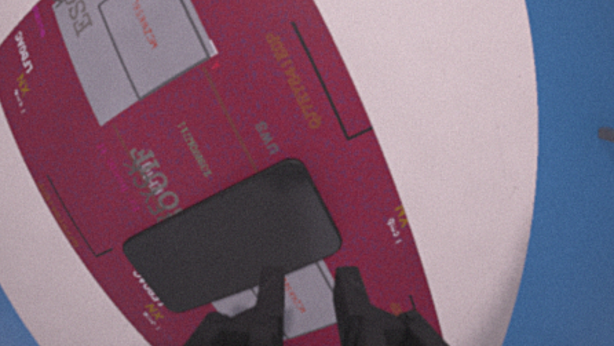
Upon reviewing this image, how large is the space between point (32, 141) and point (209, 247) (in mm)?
171

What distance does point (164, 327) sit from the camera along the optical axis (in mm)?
230

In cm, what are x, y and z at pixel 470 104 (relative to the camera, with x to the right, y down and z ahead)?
(11.2, -4.6, 18.6)

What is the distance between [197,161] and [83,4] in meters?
0.142

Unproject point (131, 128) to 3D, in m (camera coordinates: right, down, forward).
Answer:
(-0.116, -0.028, 0.178)

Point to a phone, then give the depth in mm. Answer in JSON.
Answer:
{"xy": [236, 237], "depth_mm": 196}

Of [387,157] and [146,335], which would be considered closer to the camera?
[387,157]

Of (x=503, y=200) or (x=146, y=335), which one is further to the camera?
(x=146, y=335)

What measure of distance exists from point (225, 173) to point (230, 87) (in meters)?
0.054

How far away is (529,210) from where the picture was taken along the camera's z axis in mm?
215

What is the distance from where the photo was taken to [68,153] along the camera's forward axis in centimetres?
18.0

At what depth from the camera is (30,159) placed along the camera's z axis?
17.8 centimetres

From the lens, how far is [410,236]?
212 millimetres

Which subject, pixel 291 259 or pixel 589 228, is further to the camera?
pixel 589 228

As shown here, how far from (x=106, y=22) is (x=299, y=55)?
0.132 metres

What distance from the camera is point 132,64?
0.166 metres

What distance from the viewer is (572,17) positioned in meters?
0.860

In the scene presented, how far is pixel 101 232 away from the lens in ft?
0.655
